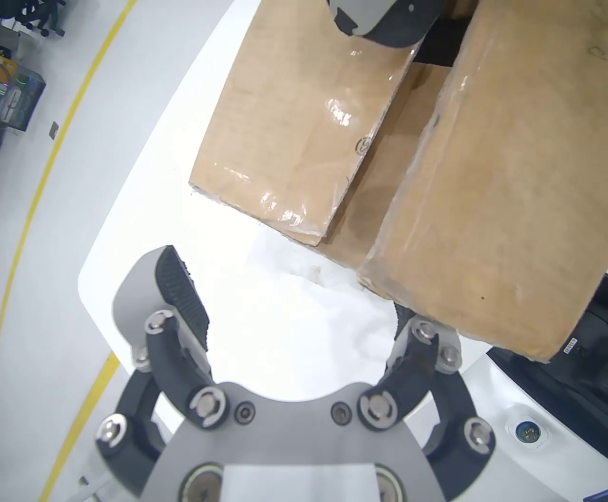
1. How far off is the little raised near (294, 119) from whoever took this picture? Measure in feet. Digits only.
0.4
2. How far off is the point at (151, 212) from whoever took this picture? Measure in feet. Digits only.
1.3
3. How far off is the point at (117, 47) from whoever took this picture? Measure in feet. Digits only.
4.5
4. How far off is the point at (240, 421) from whoever took this picture? Measure in feet. Digits only.
0.2
5. How far off is the point at (52, 142) from whoever took this picture? Measure in feet. Digits only.
5.2
6. How far off is the point at (77, 331) from whoever took this picture? Measure in feet. Digits only.
4.8
7. Where along the depth axis is the point at (64, 184), counting from the camera? Measure in feet. Digits only.
5.0
8. What is the distance between the little raised near (294, 119) and the point at (117, 47), measured point to point? Measure in feet. Digits only.
7.0
